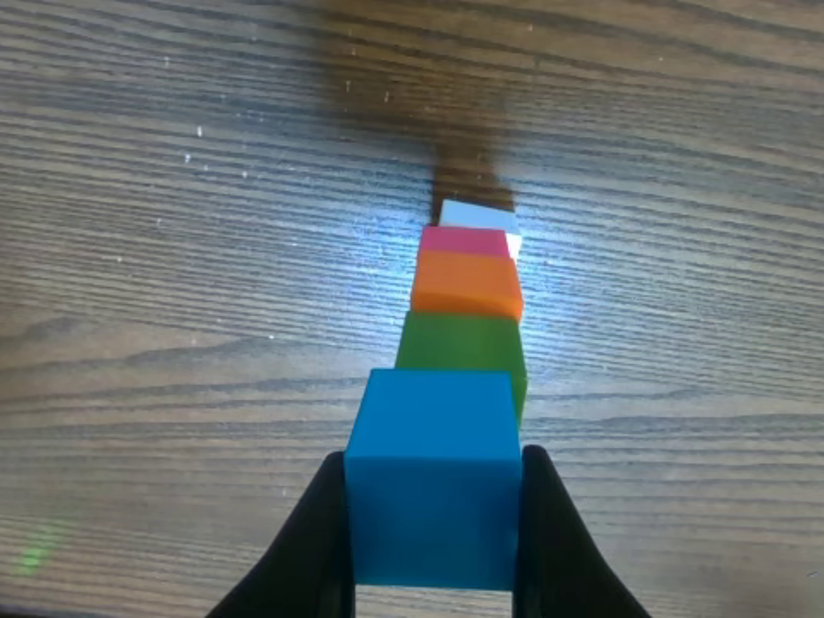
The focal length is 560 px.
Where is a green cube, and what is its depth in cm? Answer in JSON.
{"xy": [450, 340], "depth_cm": 11.5}
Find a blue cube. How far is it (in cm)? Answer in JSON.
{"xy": [435, 448], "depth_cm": 8.5}
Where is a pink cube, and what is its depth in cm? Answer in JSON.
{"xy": [478, 241], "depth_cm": 15.5}
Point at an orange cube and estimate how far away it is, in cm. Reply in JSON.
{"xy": [466, 284], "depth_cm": 13.1}
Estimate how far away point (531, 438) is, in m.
0.240
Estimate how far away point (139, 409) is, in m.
0.246
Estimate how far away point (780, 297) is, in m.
0.207
